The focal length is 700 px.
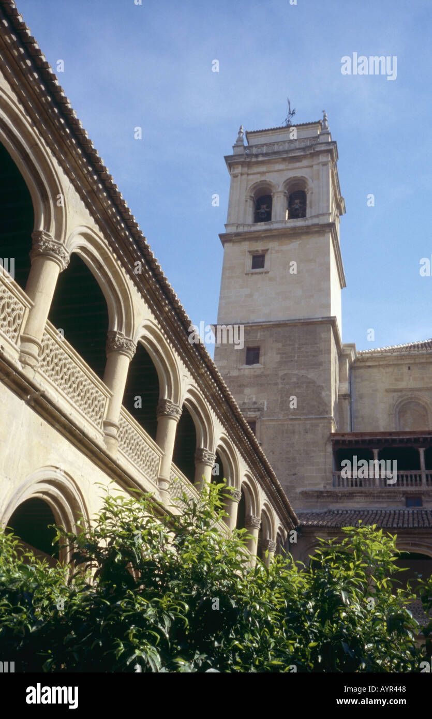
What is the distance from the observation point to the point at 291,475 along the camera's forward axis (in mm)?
25422

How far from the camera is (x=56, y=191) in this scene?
374 inches

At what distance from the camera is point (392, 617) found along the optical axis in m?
6.37

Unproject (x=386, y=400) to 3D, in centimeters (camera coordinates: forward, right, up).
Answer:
(3019, 738, -178)

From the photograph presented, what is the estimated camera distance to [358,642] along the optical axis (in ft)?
20.4

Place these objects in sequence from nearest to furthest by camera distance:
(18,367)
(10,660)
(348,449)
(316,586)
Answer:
(10,660) → (316,586) → (18,367) → (348,449)

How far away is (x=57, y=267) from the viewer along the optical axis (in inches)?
366

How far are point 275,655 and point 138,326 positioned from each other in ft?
22.0

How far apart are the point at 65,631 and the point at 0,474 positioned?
246 centimetres

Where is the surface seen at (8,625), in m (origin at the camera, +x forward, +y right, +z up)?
(5.69, -1.69, -2.17)

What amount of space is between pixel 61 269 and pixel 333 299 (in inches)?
863

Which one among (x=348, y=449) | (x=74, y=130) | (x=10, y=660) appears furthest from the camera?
(x=348, y=449)

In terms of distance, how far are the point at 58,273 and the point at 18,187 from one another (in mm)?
1470

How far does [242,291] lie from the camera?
100.0ft

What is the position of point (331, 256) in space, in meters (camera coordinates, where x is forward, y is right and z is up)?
(30.77, 5.12, 4.54)

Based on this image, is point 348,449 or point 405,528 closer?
point 405,528

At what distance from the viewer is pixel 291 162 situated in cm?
3369

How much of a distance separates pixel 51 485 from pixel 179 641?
139 inches

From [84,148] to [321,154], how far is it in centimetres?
2519

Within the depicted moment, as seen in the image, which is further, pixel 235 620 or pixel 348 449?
pixel 348 449

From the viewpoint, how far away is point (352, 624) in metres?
6.37

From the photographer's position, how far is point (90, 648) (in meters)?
5.49

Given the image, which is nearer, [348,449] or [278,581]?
[278,581]
